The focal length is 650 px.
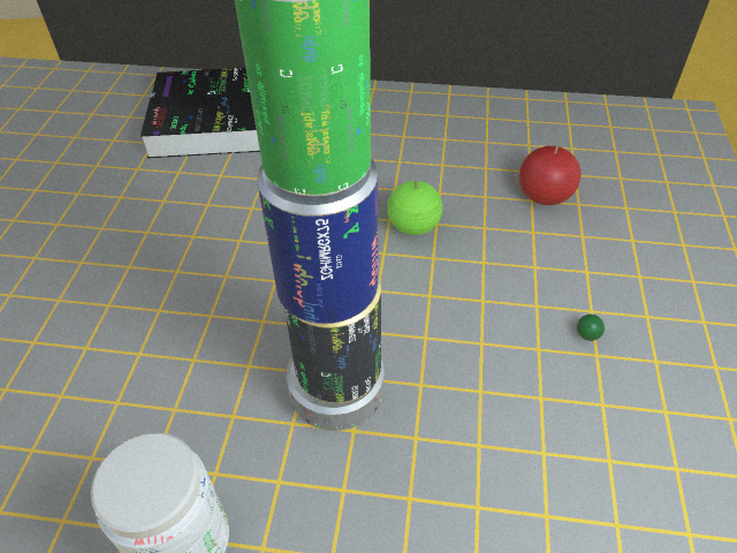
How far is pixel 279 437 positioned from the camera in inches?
21.84

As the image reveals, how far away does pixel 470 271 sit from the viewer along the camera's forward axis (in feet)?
2.24

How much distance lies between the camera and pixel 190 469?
0.42 meters

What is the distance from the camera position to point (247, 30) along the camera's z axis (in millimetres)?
310

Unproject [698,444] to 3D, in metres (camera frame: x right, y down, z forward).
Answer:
(0.279, 0.142, 0.545)

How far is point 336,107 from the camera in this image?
1.091 feet

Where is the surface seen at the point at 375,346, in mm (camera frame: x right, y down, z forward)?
(6, 55, 506)

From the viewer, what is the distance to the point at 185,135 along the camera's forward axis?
31.48 inches

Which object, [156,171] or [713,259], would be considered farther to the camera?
[156,171]

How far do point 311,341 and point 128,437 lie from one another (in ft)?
0.68

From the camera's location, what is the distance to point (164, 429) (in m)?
0.56

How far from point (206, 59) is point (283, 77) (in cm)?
92.4

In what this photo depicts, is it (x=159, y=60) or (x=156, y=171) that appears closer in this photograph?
(x=156, y=171)

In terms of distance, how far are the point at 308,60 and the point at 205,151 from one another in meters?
0.54

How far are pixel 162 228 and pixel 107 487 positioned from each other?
1.241ft

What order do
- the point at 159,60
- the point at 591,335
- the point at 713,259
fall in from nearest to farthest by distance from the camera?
the point at 591,335 < the point at 713,259 < the point at 159,60

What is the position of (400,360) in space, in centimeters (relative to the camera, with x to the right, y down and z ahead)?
(3.0, 7.8, 60.7)

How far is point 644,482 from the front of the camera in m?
0.52

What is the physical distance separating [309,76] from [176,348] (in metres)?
0.38

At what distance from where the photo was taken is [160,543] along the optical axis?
40.6 cm

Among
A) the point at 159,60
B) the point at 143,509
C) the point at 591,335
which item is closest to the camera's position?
the point at 143,509

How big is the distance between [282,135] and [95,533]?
358 mm
